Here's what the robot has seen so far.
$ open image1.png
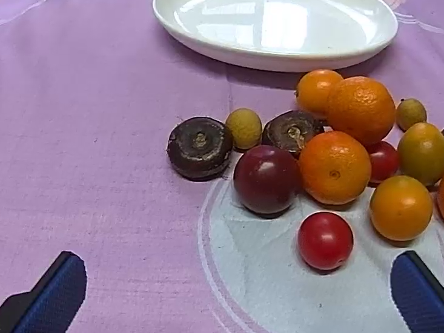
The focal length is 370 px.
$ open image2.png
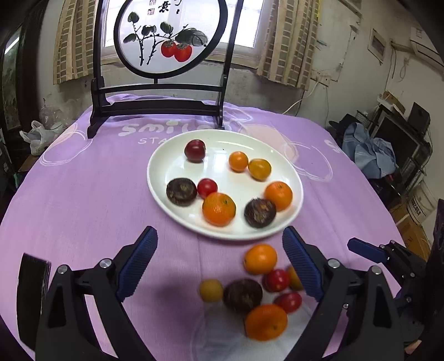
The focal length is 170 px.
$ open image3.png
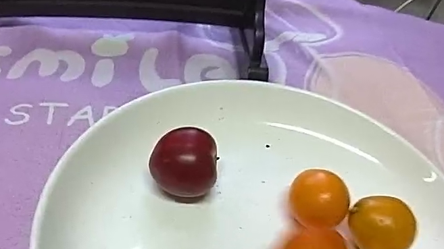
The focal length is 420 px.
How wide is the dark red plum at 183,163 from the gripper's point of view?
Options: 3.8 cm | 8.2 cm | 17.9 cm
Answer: 3.8 cm
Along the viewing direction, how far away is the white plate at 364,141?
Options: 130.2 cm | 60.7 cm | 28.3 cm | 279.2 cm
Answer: 28.3 cm
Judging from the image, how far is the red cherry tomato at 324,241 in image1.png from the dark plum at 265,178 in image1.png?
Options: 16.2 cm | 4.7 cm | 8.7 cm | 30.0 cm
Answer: 4.7 cm
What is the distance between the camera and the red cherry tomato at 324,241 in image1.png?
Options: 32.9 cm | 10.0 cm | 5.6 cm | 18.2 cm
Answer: 18.2 cm
